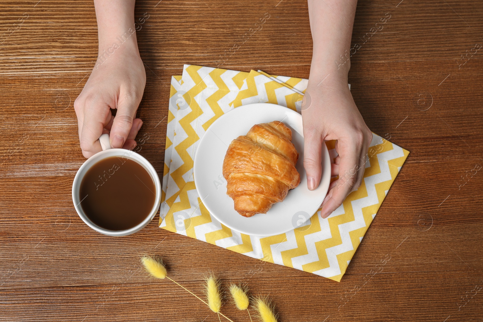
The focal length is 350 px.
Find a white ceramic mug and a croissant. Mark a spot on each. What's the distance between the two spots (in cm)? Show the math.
White ceramic mug: at (103, 156), depth ≈ 36.3 cm
Croissant: at (260, 168), depth ≈ 37.8 cm
Gap across the image ≈ 16.7 cm
Depth gap = 37.8 − 36.3 = 1.5 cm
Total distance = √(gap across the image² + depth gap²) = √(16.7² + 1.5²) = 16.8 cm
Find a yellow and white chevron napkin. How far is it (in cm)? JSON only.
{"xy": [281, 248], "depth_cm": 42.9}
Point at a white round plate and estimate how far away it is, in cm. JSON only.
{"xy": [217, 183], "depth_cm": 41.5}
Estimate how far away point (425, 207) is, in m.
0.439
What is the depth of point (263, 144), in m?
0.390
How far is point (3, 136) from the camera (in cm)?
44.7
